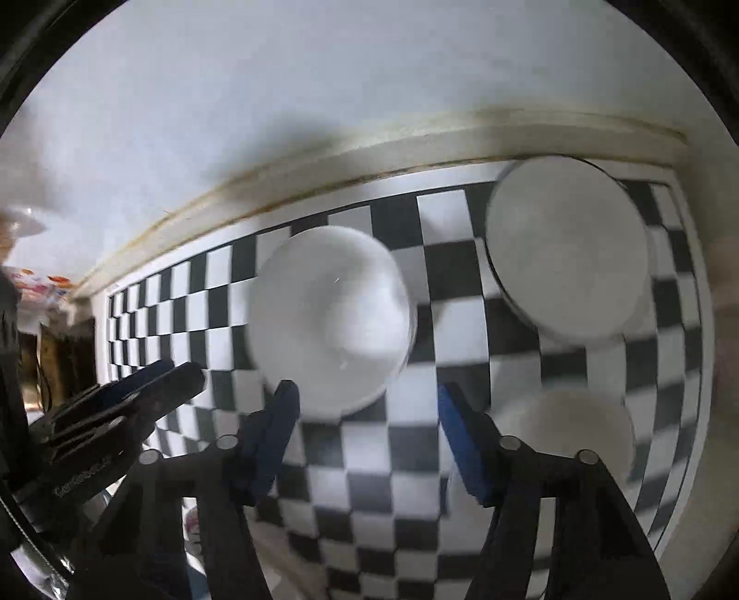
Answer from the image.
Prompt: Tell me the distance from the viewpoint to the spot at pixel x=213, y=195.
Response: 24.4 cm

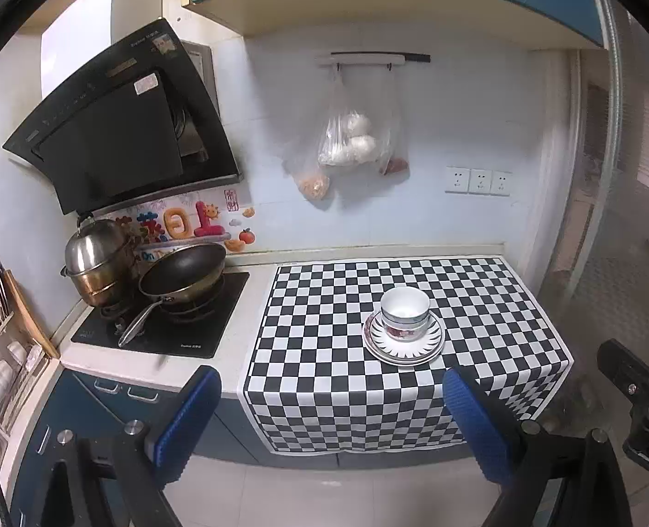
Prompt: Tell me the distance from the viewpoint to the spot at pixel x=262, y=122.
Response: 83.3 cm

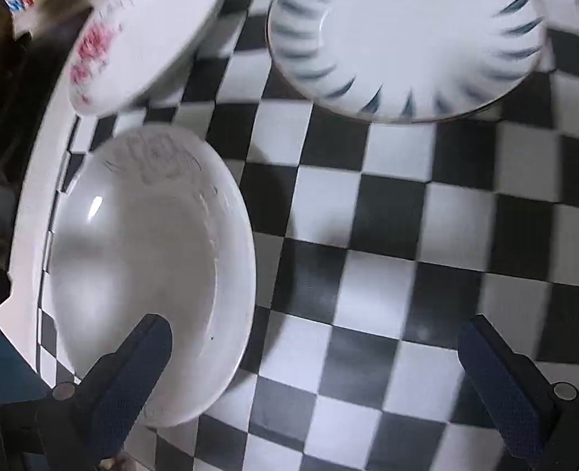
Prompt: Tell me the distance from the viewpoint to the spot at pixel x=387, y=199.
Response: 19.9 cm

